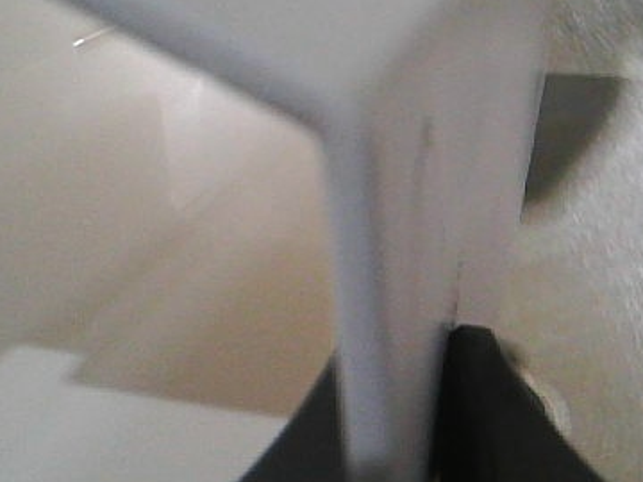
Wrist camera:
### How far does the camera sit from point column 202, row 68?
0.064 m

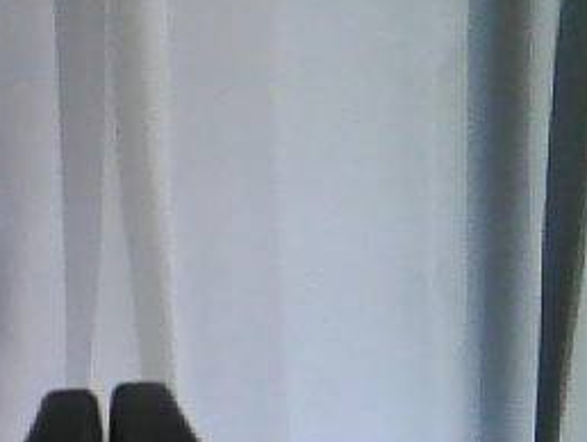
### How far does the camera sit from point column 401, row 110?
0.862 m

